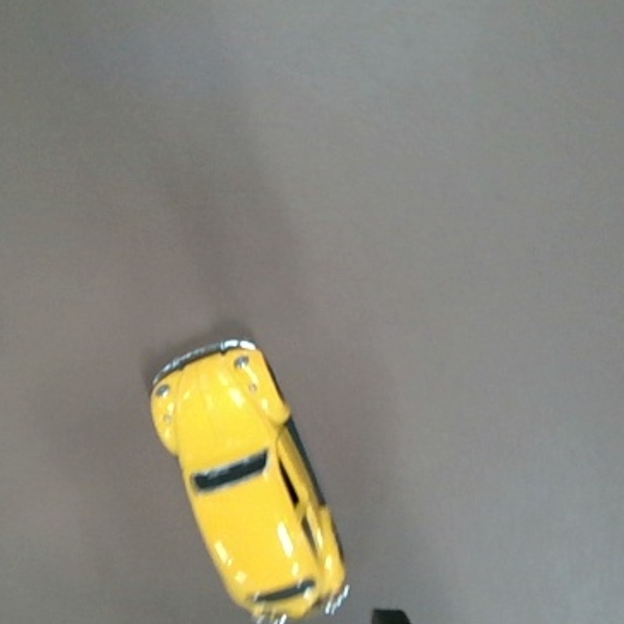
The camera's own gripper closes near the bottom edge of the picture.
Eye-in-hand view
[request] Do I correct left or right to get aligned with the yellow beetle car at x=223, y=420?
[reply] Right, as far as I can tell.
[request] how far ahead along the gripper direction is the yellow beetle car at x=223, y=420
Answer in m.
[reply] About 0.067 metres along the axis.
